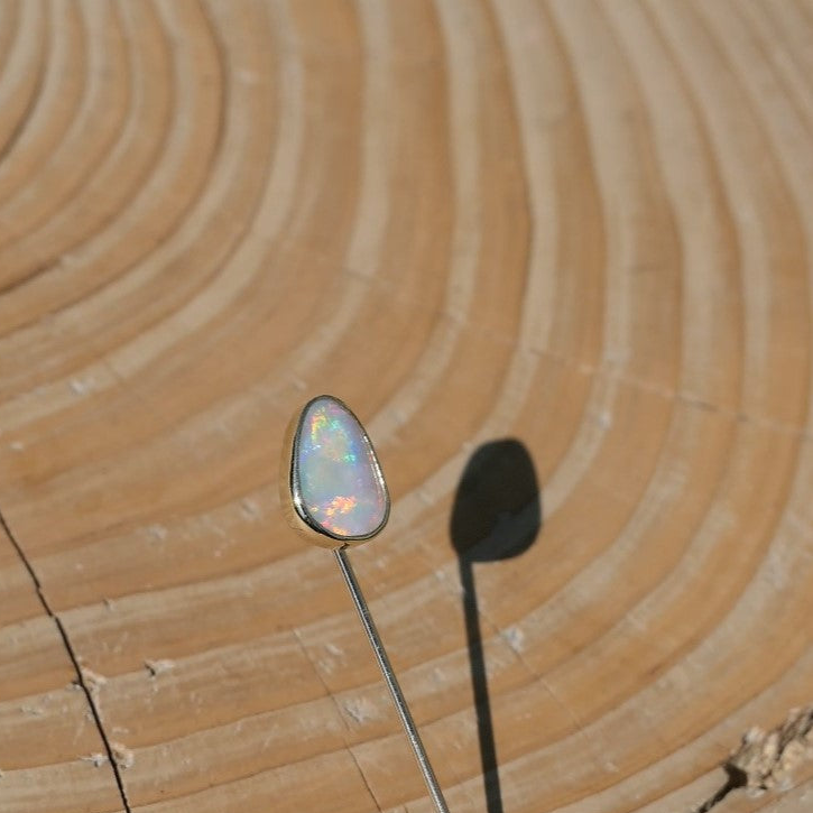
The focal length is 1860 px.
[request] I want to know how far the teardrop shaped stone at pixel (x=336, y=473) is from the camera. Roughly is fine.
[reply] 15 centimeters
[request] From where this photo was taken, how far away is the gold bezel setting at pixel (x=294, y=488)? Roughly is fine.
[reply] 15 centimeters
